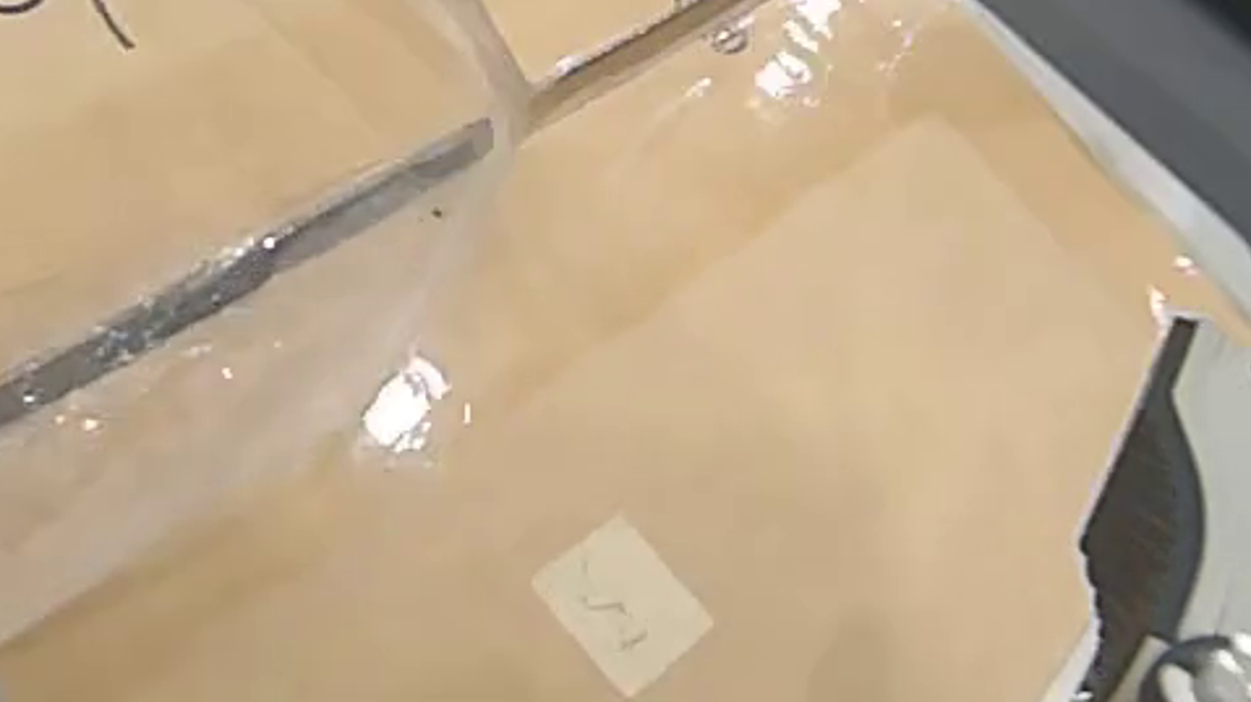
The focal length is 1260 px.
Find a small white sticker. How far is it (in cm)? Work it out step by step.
Position in the image: (620, 611)
Endpoints: (572, 546), (675, 664)
Size in the image = sqrt((675 - 572)^2 + (664 - 546)^2) = 157 px
Real size: about 2.1 cm
Depth = focal length * real size / size in the image = 1260 * 2.1 / 157 = 16.9 cm
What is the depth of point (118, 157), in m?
0.18
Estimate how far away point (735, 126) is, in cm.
22.4
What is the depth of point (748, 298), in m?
0.20
